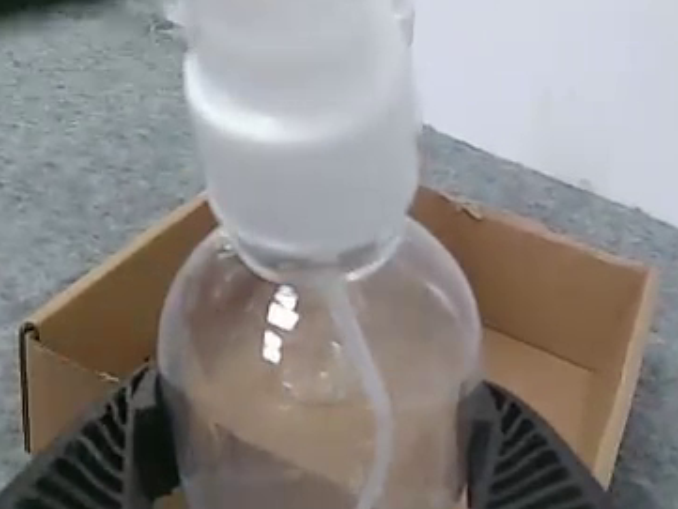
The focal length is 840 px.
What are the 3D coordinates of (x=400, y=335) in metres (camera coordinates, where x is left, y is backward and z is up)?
(-0.008, -0.109, -0.010)

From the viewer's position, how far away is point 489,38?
0.52 metres

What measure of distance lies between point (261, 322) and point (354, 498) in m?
0.03

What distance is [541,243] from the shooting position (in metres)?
0.32

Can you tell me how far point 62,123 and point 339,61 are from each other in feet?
1.15

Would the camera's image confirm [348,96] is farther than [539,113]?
No

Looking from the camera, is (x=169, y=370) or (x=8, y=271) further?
(x=8, y=271)

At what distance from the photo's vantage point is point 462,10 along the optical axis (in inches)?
20.65

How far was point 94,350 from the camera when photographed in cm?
25.8

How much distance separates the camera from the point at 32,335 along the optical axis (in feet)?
0.76

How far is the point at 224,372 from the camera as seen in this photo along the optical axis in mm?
110

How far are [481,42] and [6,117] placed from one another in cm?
28.6

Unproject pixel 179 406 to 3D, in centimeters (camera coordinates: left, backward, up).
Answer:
(2.2, -11.7, -2.1)

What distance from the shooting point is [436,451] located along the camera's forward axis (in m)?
0.12

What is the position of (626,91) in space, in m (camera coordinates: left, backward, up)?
(-0.163, -0.481, 0.093)

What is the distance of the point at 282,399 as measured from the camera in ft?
0.35

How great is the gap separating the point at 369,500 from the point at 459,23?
455mm

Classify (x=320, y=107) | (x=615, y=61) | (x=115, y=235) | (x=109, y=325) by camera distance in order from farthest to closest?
(x=615, y=61) → (x=115, y=235) → (x=109, y=325) → (x=320, y=107)

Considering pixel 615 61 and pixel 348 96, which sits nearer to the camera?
pixel 348 96

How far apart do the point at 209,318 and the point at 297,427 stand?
1.8 centimetres

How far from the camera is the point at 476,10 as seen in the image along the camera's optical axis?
1.705 feet

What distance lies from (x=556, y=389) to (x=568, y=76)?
243 millimetres

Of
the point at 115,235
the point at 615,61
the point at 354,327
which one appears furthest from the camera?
the point at 615,61
